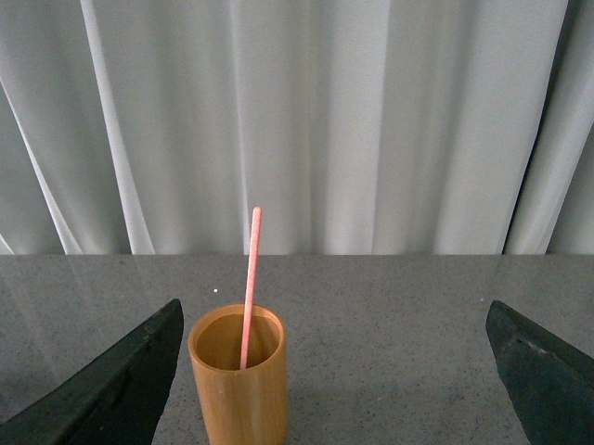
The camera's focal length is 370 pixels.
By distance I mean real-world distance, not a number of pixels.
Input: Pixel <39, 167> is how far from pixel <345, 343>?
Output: 518 mm
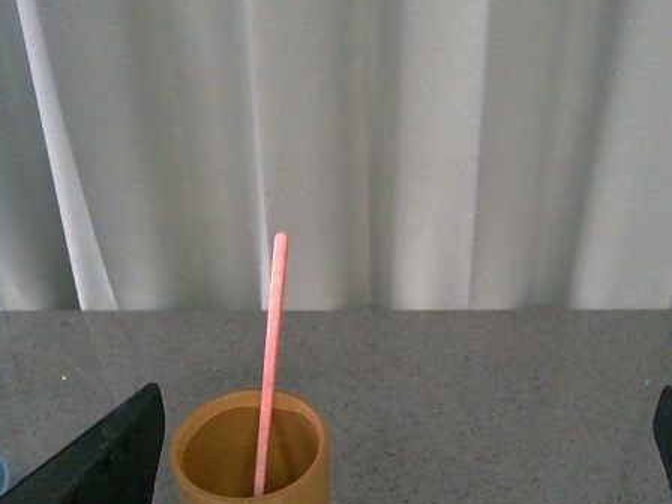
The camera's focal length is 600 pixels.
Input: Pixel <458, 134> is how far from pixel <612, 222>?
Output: 189 mm
